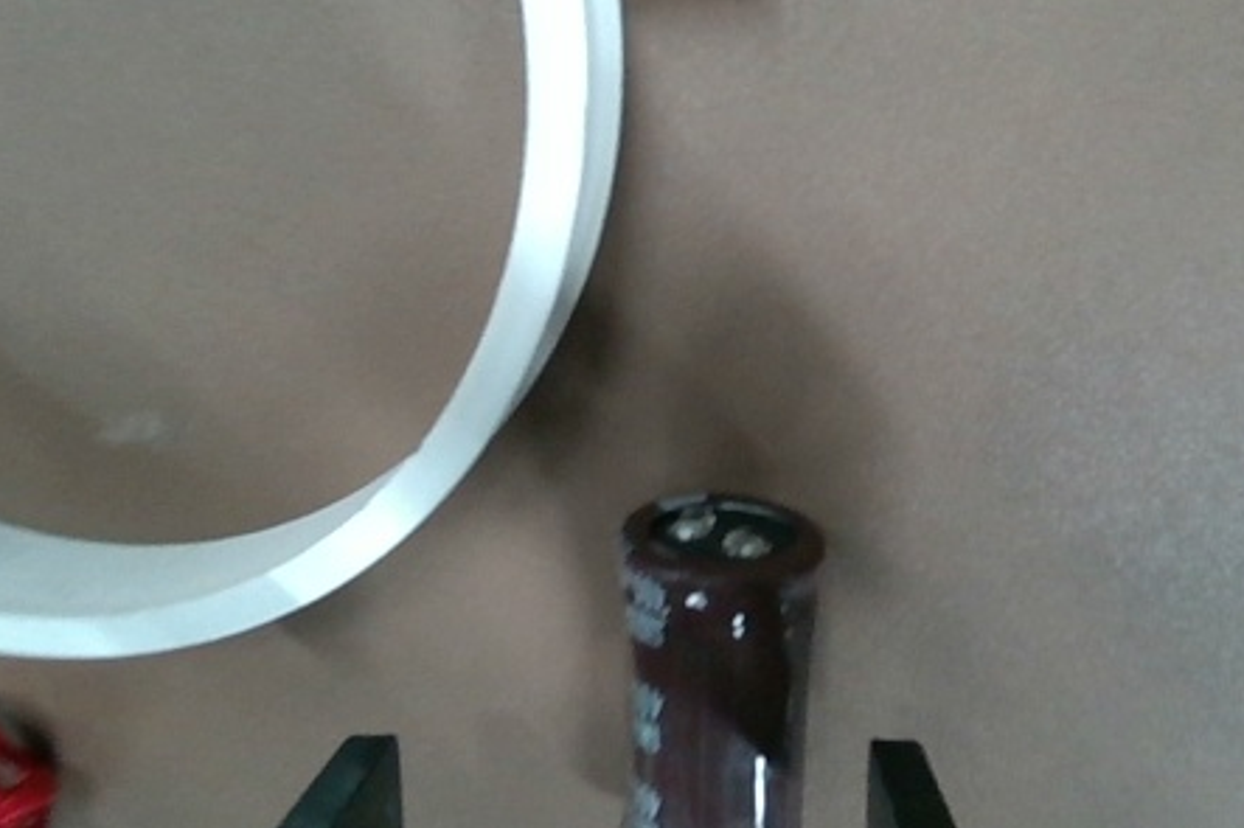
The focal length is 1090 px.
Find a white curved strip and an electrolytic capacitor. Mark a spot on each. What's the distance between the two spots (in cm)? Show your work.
White curved strip: pixel (498, 346), depth ≈ 14.0 cm
Electrolytic capacitor: pixel (717, 714), depth ≈ 14.8 cm
Offset in the image plane ≈ 5.7 cm
Depth offset = 14.8 - 14.0 = 0.8 cm
Distance = sqrt(offset in the image plane^2 + depth offset^2) = sqrt(5.7^2 + 0.8^2) = 5.8 cm
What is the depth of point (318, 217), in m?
0.16
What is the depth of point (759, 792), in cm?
15.4
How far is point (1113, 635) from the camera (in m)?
0.17
